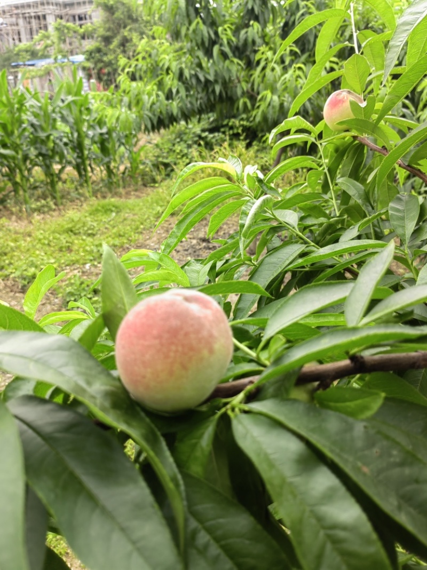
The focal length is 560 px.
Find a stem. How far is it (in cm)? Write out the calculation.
Location: (329, 179)
Endpoints: (319, 144), (338, 215)
Apparent size = √((338 - 319)² + (215 - 144)²) = 73 px
Actual size ≈ 7.4 cm
Depth = focal length · actual size / apparent size = 560 · 7.4 / 73 = 56.8 cm
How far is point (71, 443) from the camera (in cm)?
29.1
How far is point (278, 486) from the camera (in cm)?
28.7
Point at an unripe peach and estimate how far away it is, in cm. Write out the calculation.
Location: (173, 350)
Endpoints: (142, 403), (206, 295)
Apparent size = √((206 - 142)² + (403 - 295)²) = 126 px
Actual size ≈ 6.7 cm
Depth = focal length · actual size / apparent size = 560 · 6.7 / 126 = 29.8 cm
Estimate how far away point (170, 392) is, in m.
0.301
